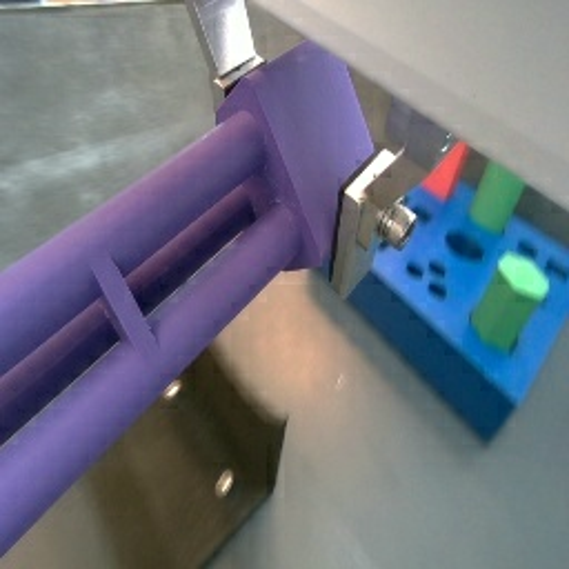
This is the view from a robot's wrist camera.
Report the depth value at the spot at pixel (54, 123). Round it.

38 centimeters

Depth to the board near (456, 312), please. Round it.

33 centimeters

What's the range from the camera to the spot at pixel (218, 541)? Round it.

23 centimeters

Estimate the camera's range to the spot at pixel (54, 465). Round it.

9 centimeters

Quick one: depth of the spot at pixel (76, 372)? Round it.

11 centimeters

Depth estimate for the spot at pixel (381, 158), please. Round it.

12 centimeters

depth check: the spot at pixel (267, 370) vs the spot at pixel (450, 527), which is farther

The spot at pixel (267, 370)

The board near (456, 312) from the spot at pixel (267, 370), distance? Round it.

18 centimeters

